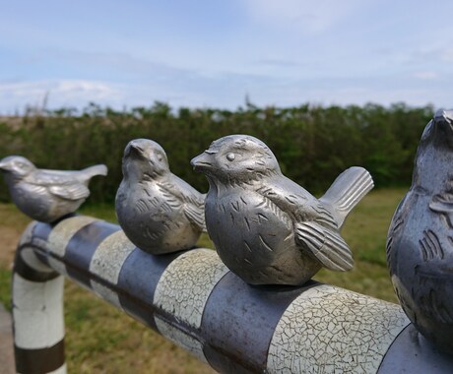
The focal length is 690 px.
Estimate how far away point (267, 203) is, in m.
0.50
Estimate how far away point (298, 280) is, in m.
0.52
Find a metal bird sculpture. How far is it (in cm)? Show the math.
Pixel: (274, 214)
Edge pixels: (191, 162), (353, 261)
Size in pixels = √((353 − 191)² + (261 − 162)²) = 190 px
True size ≈ 14.0 cm
Depth = focal length × true size / size in pixels = 690 × 14.0 / 190 = 50.8 cm
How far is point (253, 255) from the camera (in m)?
0.50
